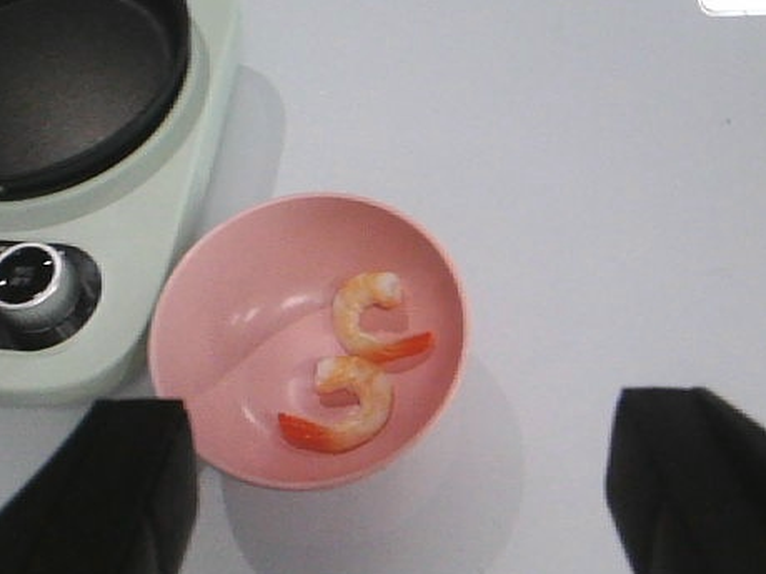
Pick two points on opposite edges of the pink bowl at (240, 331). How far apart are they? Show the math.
Real span ~ 12.7 cm
Edges: (231, 219), (392, 458)
Span in pixels = sqrt((392 - 231)**2 + (458 - 219)**2) = 288 px
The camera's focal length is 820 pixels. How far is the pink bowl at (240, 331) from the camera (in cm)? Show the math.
Depth = focal length * real span / span in pixels = 820 * 12.7 / 288 = 36.2 cm
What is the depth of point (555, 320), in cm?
40.5
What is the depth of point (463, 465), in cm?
37.0
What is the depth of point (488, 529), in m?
0.355
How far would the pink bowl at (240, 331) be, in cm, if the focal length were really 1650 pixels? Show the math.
Depth = focal length * real span / span in pixels = 1650 * 12.7 / 288 = 72.8 cm
